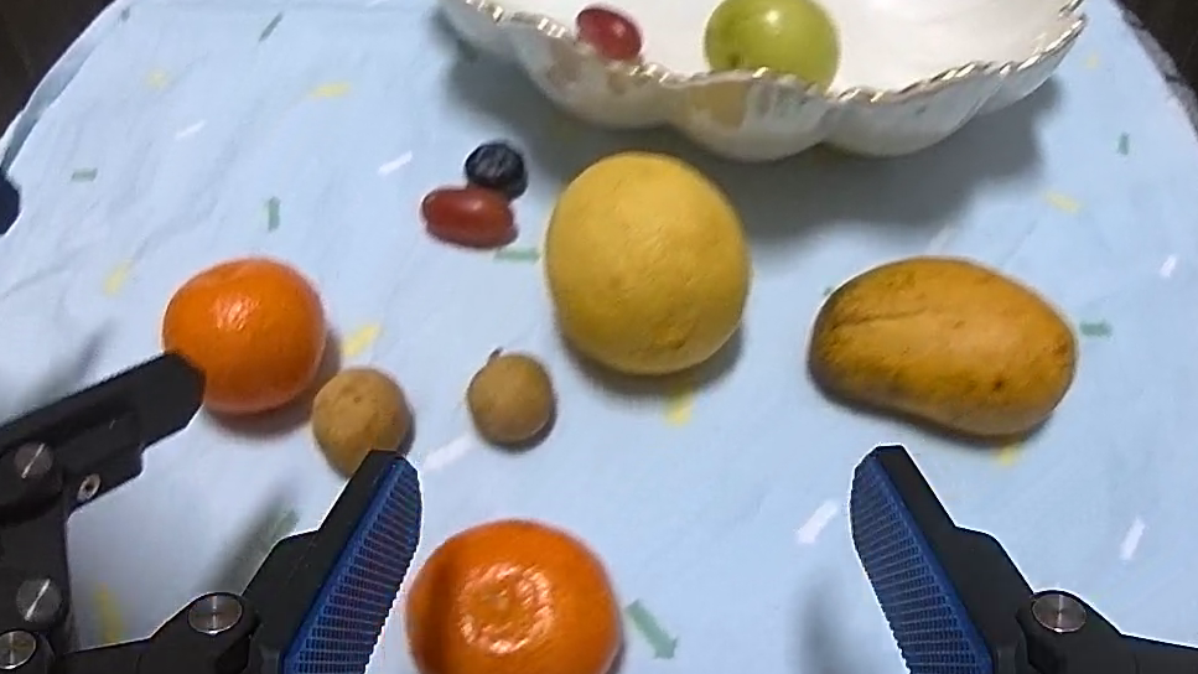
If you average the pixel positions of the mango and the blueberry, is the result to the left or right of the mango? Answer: left
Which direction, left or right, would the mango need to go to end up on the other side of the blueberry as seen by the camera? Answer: left
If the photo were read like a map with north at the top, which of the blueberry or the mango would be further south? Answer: the mango
